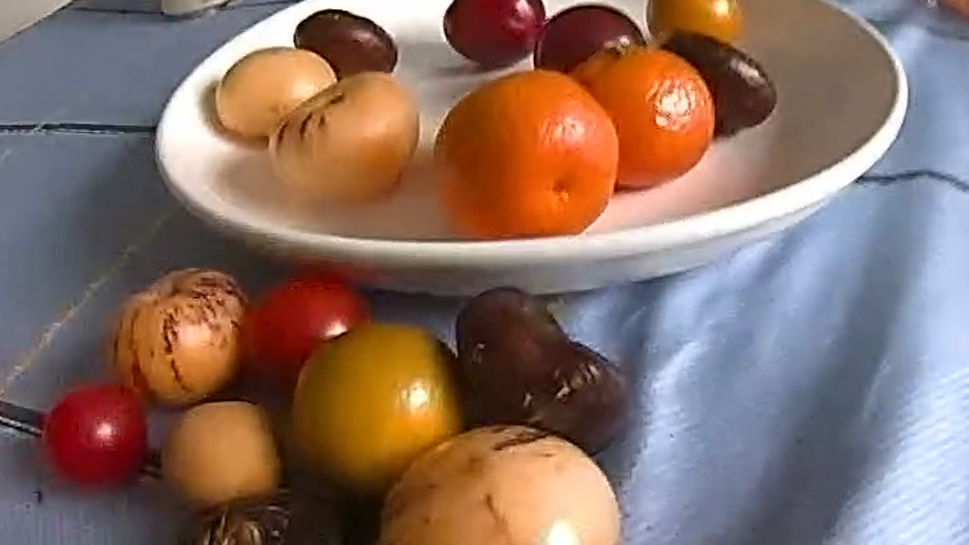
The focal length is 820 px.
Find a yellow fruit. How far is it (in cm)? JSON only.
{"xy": [378, 405], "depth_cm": 15.9}
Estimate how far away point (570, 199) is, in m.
0.198
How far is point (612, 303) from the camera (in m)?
0.216
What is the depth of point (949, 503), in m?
0.158
